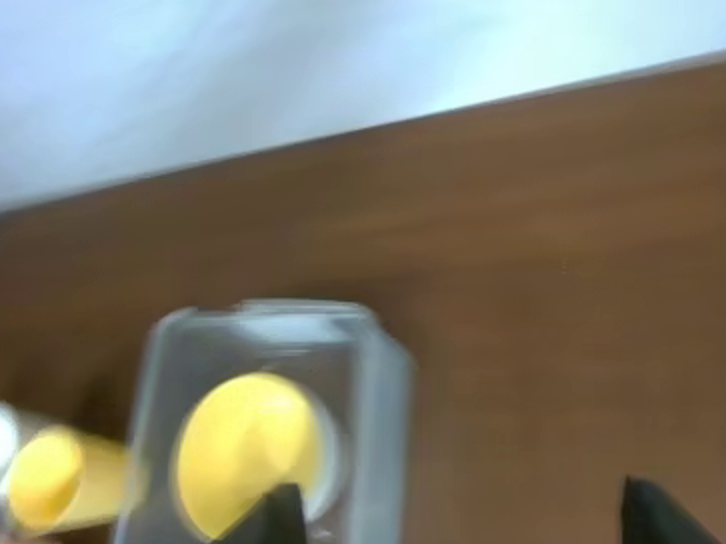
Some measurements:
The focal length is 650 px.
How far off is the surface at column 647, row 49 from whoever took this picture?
roughly 49.4 centimeters
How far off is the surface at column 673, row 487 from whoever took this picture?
roughly 40.6 centimeters
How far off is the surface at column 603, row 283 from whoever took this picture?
roughly 47.2 centimeters
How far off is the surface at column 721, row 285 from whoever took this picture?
roughly 43.2 centimeters
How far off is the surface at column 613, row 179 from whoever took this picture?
roughly 49.5 centimeters
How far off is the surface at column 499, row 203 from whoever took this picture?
roughly 53.4 centimeters
